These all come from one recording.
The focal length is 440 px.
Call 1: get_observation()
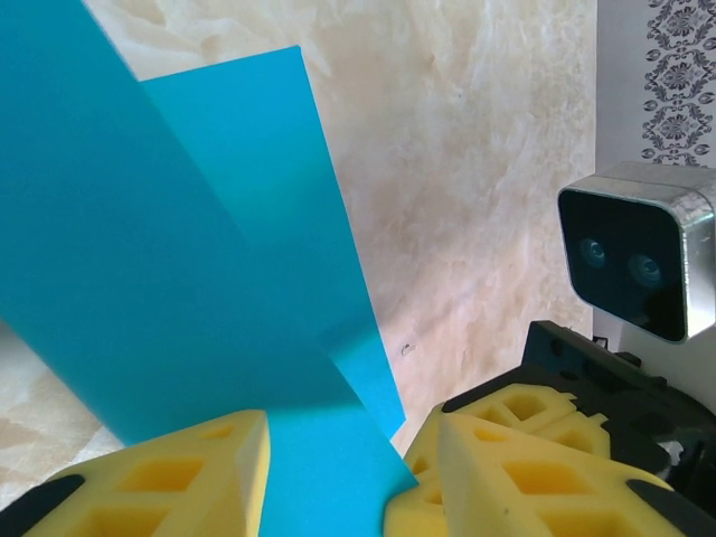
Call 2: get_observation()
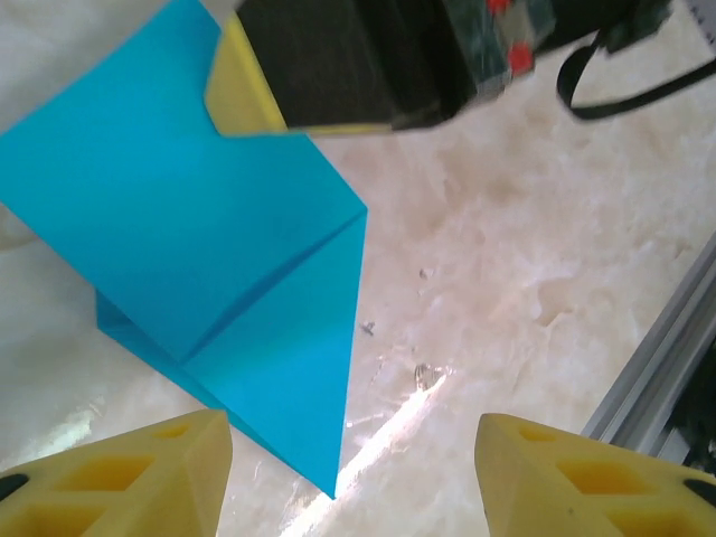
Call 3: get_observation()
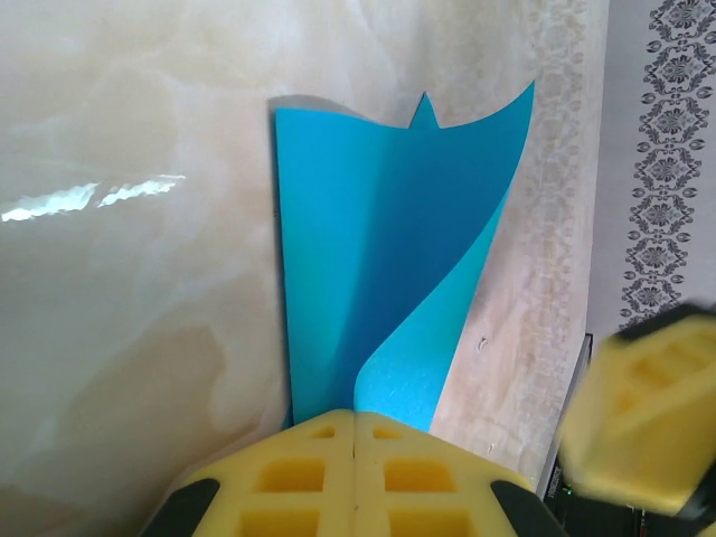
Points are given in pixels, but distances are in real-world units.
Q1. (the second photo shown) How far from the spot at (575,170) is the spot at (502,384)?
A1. roughly 0.170 m

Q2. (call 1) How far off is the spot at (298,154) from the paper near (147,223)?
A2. Looks like 0.098 m.

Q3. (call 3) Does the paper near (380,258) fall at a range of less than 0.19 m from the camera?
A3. Yep

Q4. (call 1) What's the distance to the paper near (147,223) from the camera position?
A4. That's 0.078 m.

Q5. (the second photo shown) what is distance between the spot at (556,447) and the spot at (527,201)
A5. Around 0.248 m, point to point.

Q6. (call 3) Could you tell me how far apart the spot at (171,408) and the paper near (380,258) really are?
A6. Best guess: 0.053 m.

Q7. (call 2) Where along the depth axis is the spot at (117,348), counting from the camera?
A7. Somewhere near 0.185 m.

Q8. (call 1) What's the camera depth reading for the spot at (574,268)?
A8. Close to 0.136 m.

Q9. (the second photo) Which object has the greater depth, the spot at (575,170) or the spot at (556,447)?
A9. The spot at (575,170) is further.

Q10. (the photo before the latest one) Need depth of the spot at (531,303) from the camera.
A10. It's 0.281 m away.

